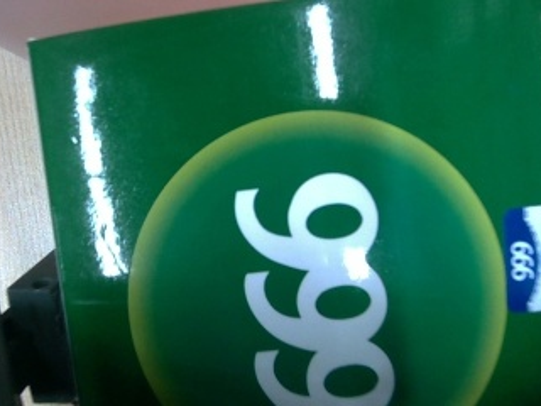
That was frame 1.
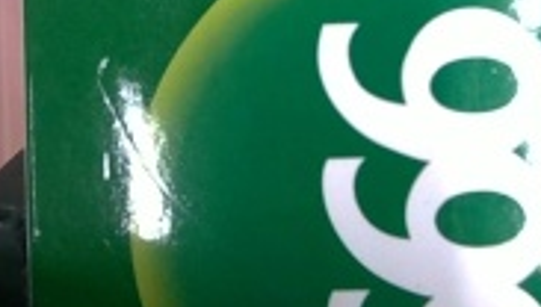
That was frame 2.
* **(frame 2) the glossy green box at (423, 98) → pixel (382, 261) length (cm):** 1.6
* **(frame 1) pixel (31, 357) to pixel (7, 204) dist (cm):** 9.0
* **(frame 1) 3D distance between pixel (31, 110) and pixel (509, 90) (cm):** 14.5
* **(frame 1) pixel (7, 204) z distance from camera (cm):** 13.2
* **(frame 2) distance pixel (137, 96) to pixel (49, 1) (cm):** 1.3
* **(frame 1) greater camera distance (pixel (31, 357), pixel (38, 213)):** pixel (38, 213)
